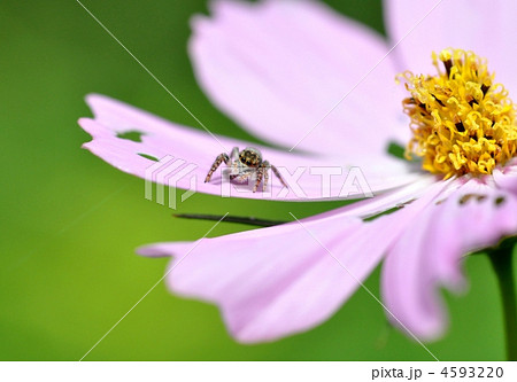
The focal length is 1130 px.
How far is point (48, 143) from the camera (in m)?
0.146
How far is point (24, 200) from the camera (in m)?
0.137
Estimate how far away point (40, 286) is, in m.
0.132
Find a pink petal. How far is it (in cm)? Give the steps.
Pixel: (208, 150)
Endpoints: (79, 123), (417, 178)
Size in the image = √((417 - 79)² + (178 - 123)²) = 342 px
Actual size ≈ 3.4 cm
Distance = focal length · actual size / size in the image = 1130 · 3.4 / 342 = 11.2 cm
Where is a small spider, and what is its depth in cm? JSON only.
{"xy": [246, 166], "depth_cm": 11.0}
